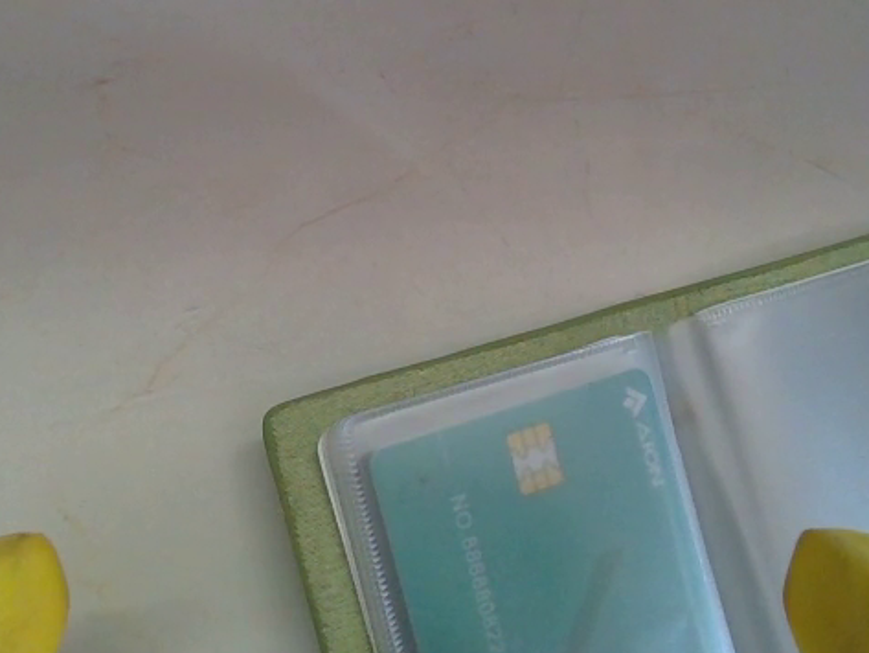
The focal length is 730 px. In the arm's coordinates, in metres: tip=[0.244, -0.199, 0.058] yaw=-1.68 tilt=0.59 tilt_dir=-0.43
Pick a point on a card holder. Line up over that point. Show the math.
Card holder: at (304, 560)
Where the gripper would land: (390, 530)
Error right in the image ≈ -0.013 m
Error up in the image ≈ -0.006 m
Image right, in the arm's axes = (cos(yaw), sin(yaw)) = (cos(-1.68), sin(-1.68)) = (-0.109, -0.994)
Image up, in the arm's axes = (-sin(yaw), cos(yaw)) = (0.994, -0.109)
Move = error right · image right + error up · image up = -0.013 · (-0.109, -0.994) + (-0.006) · (0.994, -0.109) = (-0.005, 0.014) m
Goal = tip + move = (0.244, -0.199) + (-0.005, 0.014) = (0.239, -0.185) m
Distance to move = √((-0.005)² + 0.014²) = 0.015 m
Lined up to begin with (within 0.02 m)? 0.015 < 0.02, so yes
